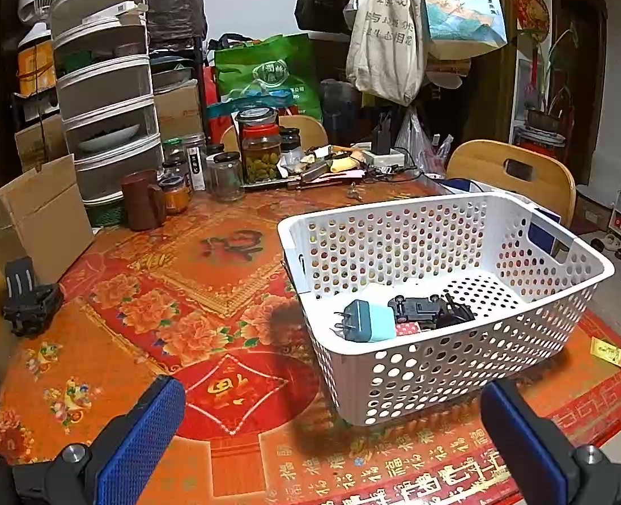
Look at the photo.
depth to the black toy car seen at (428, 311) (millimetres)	387
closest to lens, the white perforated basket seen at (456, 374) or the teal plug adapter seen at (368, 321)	white perforated basket
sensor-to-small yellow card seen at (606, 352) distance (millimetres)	320
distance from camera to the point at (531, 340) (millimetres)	283
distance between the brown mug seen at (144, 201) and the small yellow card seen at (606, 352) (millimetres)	907
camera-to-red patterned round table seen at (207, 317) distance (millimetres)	484
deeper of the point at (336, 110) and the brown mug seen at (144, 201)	point at (336, 110)
